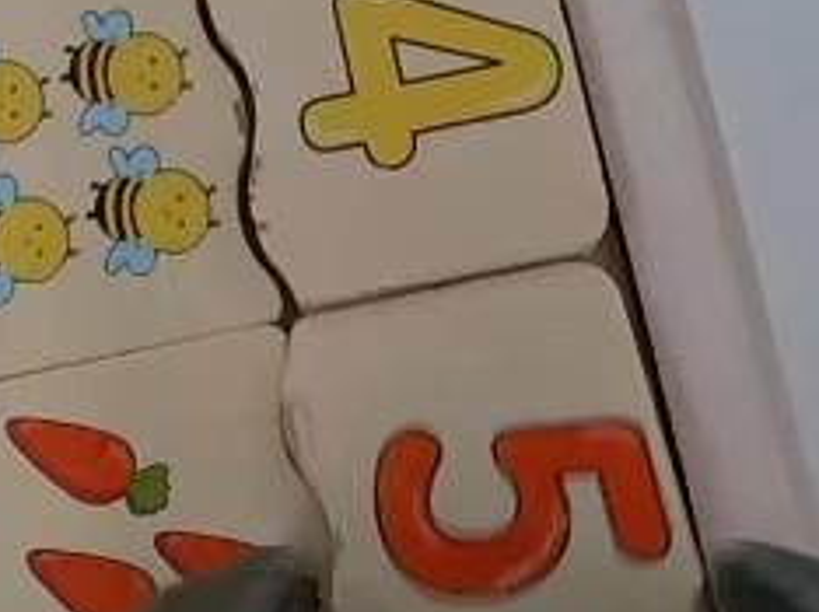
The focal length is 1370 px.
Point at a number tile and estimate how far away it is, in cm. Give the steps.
Position in the image: (474, 428)
Edge pixels: (336, 552), (675, 481)
Size in pixels = sqrt((675 - 336)^2 + (552 - 481)^2) = 346 px
Physical size: about 2.6 cm
Distance = focal length * physical size / size in pixels = 1370 * 2.6 / 346 = 10.3 cm
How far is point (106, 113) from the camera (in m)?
0.109
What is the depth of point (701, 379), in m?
0.109
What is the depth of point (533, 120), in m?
0.109
